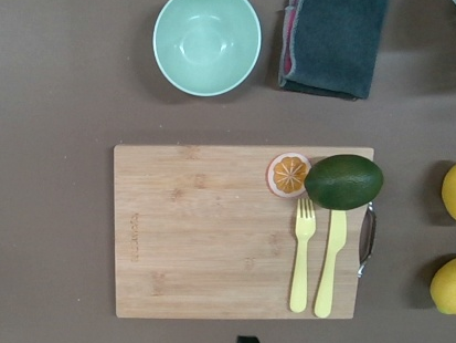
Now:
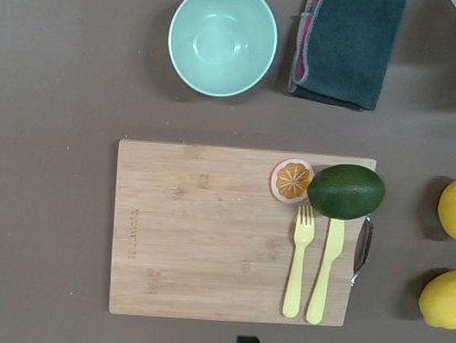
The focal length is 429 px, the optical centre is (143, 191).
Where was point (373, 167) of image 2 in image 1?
[371, 156]
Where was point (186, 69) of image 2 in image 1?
[173, 71]
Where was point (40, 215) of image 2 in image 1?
[42, 224]
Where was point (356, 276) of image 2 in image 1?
[362, 267]
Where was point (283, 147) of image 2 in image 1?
[277, 142]
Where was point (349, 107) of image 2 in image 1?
[342, 97]
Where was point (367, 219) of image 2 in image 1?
[369, 209]
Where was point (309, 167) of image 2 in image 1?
[305, 160]
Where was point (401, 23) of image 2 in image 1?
[388, 9]
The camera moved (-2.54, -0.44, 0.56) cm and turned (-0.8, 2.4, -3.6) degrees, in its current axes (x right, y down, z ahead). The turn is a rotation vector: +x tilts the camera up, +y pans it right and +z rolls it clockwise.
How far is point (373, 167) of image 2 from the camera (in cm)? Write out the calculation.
Same point in image 1: (371, 156)
Lens distortion: small
With the camera's turn undone = (371, 156) rotated by (0.8, -2.4, 3.6) degrees = (351, 164)
Disparity in x = 351 − 373 = -22 px
Pixels from centre = 351 − 143 = 208 px
Depth = (focal length × move right − pixels from centre × move ahead) ÷ disparity = (429 × (-2.54) − 208 × 0.56) ÷ (-22) = (-1089.66 − 116.48) ÷ (-22) = -1206.14 ÷ (-22) = 54.8 cm
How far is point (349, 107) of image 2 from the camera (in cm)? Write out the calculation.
Same point in image 1: (342, 97)
Lens distortion: small
With the camera's turn undone = (342, 97) rotated by (0.8, -2.4, 3.6) degrees = (327, 104)
Disparity in x = 327 − 349 = -22 px
Pixels from centre = 327 − 143 = 184 px
Depth = (focal length × move right − pixels from centre × move ahead) ÷ disparity = (429 × (-2.54) − 184 × 0.56) ÷ (-22) = (-1089.66 − 103.04) ÷ (-22) = -1192.7 ÷ (-22) = 54.2 cm
